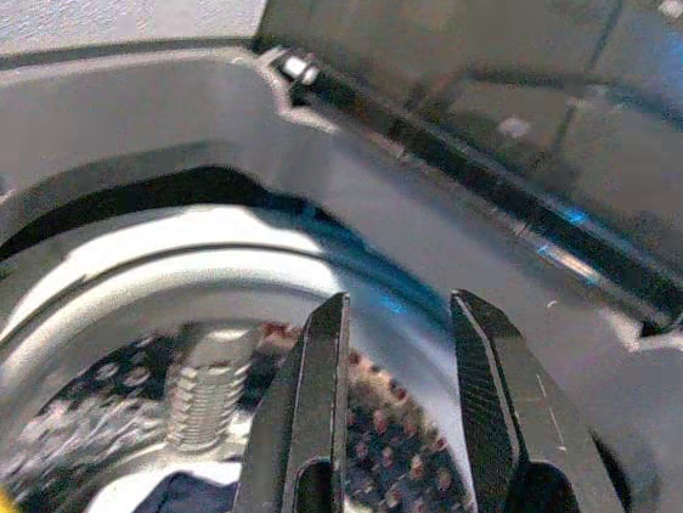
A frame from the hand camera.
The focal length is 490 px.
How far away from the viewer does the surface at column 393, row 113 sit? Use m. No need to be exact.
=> 0.34
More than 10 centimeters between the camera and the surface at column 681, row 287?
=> yep
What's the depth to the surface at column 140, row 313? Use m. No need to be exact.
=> 0.37
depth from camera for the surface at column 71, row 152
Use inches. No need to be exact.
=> 11
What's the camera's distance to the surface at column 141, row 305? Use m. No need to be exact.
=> 0.37
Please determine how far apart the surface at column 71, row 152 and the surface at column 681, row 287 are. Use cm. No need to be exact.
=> 35
